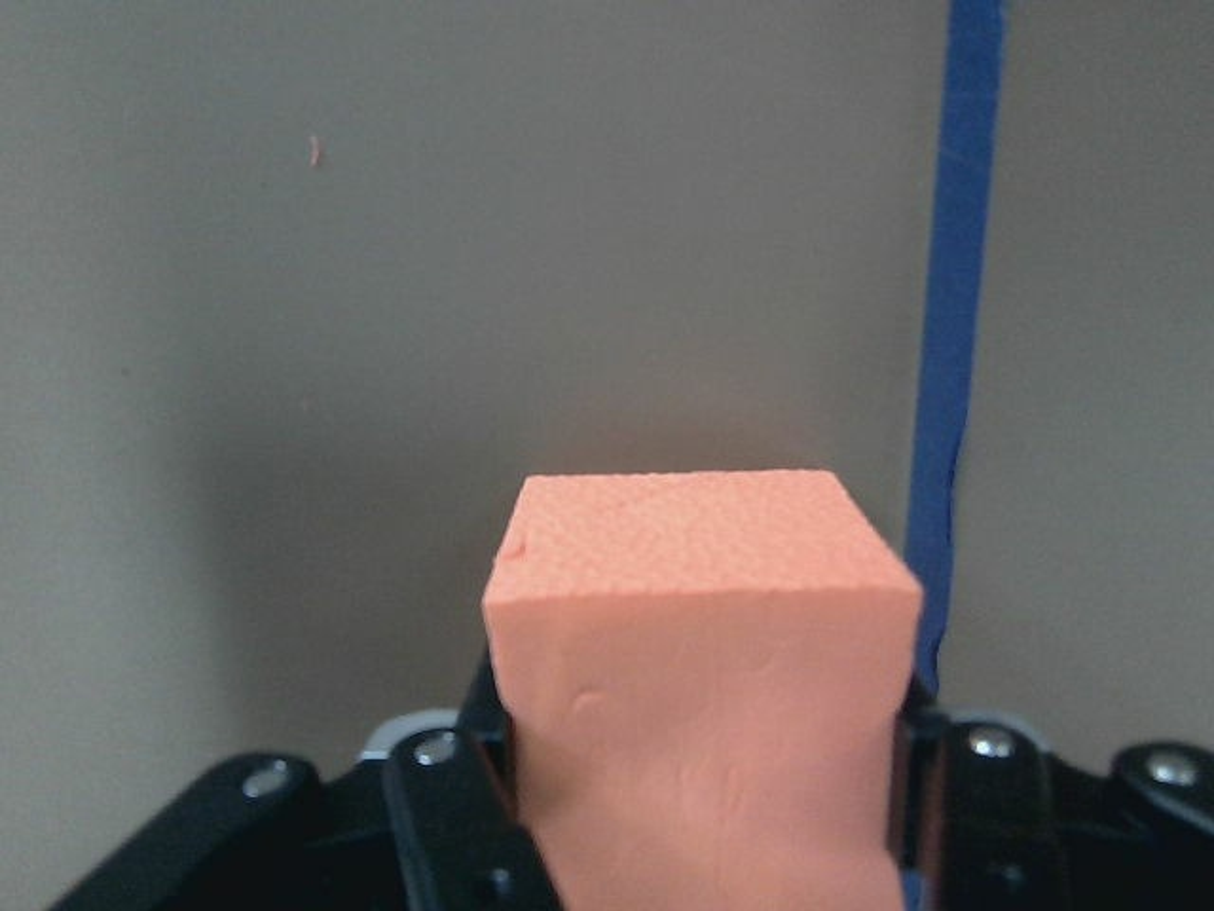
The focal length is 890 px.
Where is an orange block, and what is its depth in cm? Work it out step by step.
Pixel: (702, 631)
Opposite edges: (499, 690), (903, 690)
Span in pixels = 903 - 499 = 404 px
Physical span ~ 5.5 cm
Distance = focal length * physical span / span in pixels = 890 * 5.5 / 404 = 12.1 cm
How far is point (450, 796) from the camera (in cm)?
10.0
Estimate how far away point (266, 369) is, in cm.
17.0
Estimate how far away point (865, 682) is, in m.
0.120
